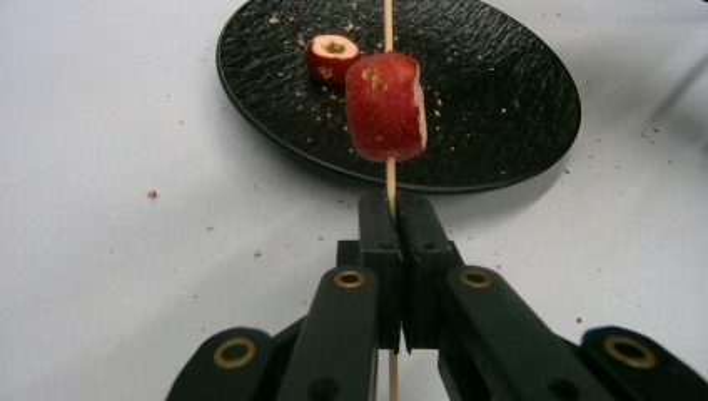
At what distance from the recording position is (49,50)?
0.686 feet

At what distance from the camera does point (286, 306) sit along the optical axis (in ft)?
0.446

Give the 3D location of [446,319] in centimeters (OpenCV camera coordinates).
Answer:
(1.9, 2.4, 7.3)

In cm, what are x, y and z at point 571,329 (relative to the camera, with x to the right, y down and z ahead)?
(8.8, 5.2, 14.3)

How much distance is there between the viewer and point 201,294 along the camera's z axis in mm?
135

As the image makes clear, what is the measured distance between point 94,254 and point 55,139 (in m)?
0.072

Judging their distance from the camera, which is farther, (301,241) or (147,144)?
(147,144)

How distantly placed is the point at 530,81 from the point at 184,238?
213 mm

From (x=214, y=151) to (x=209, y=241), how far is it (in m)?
0.052

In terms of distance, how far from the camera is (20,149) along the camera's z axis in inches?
6.48

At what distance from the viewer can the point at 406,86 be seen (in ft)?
0.264

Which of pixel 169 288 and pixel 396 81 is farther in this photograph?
pixel 169 288

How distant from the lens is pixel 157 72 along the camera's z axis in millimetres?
209

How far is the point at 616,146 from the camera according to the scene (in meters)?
0.219

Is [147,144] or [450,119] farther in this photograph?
[450,119]

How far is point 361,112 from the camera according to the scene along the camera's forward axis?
0.086 meters

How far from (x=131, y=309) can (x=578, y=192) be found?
21.3 centimetres
